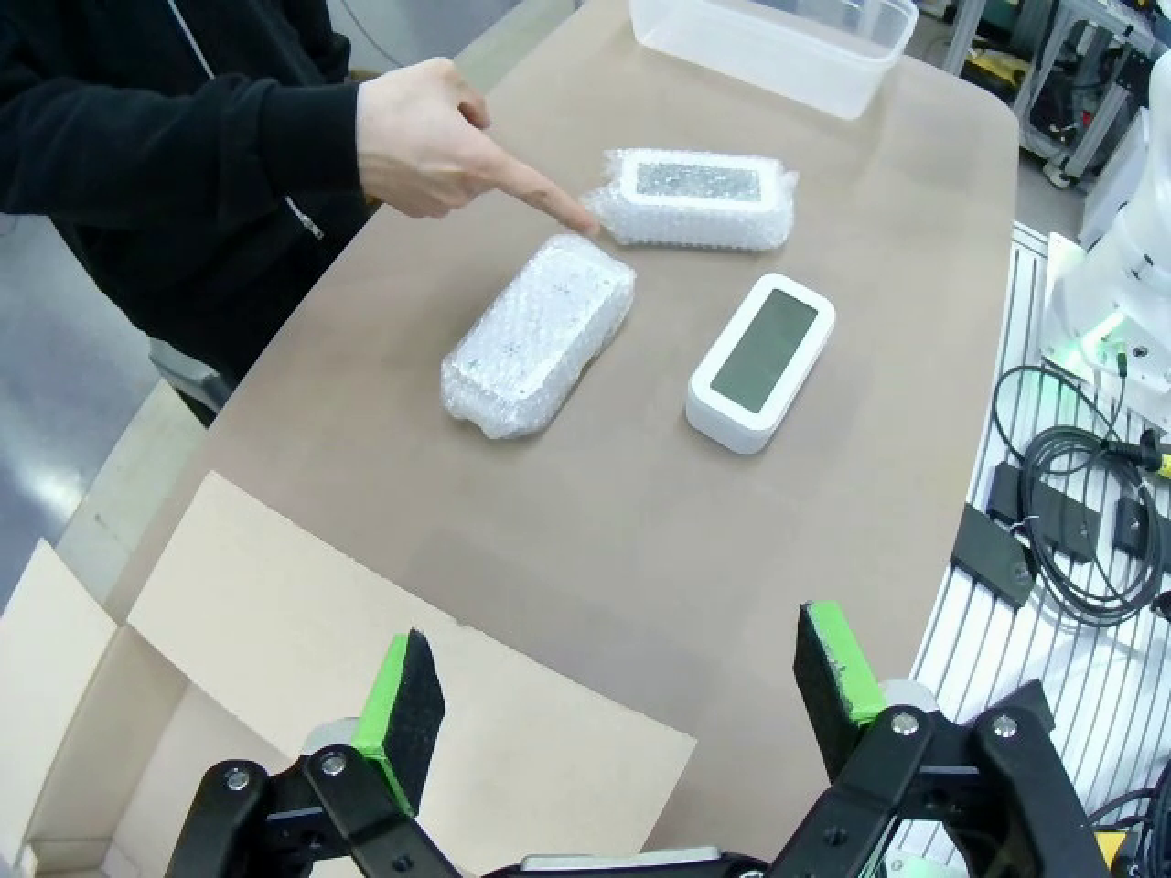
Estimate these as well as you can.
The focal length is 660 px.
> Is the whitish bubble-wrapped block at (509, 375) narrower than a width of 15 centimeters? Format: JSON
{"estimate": true}
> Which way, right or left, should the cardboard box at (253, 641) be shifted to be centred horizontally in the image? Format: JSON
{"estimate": "right"}
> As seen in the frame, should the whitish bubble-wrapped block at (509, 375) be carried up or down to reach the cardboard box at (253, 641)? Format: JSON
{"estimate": "down"}
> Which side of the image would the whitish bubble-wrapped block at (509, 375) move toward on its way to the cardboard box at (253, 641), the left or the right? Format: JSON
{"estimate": "left"}
